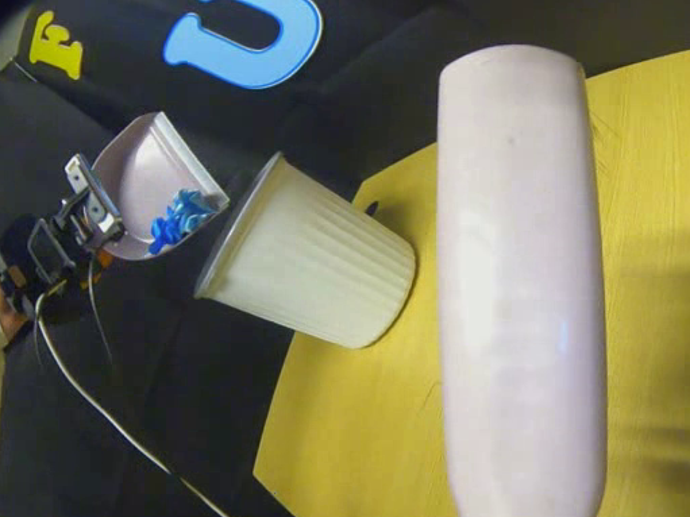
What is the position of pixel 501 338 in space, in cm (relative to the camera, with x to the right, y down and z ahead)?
(3.0, 1.7, 8.1)

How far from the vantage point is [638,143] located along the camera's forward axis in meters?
0.352

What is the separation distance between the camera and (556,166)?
0.086 meters

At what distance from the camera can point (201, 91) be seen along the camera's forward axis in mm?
799

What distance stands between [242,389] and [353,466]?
0.606 metres

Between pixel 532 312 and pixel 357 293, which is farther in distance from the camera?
pixel 357 293

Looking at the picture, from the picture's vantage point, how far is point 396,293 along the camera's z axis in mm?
554

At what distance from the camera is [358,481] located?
1.589 feet

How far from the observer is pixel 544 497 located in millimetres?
70

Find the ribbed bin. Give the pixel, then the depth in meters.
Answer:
(311, 257), 0.508 meters

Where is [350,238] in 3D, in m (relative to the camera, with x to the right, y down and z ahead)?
(0.006, -0.028, 0.535)

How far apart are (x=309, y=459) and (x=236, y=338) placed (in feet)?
1.478

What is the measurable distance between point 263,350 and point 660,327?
3.015 ft

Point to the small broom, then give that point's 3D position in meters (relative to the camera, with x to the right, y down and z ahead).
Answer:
(519,334), at (0.033, 0.016, 0.079)

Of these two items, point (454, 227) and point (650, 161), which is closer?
point (454, 227)

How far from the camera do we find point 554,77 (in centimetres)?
9.3

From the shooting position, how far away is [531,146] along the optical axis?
88 millimetres

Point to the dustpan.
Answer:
[150,184]

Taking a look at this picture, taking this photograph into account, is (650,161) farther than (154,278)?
No

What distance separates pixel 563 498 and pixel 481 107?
0.100 meters
